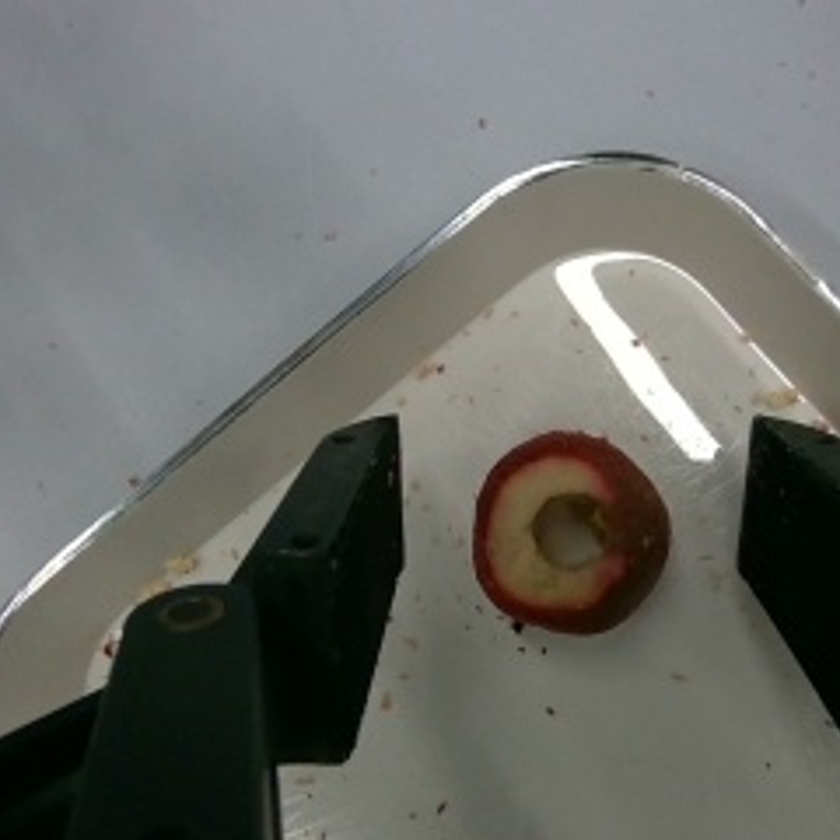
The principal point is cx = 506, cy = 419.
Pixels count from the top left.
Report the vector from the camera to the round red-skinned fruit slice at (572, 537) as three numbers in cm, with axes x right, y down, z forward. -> (0.9, 1.7, 10.8)
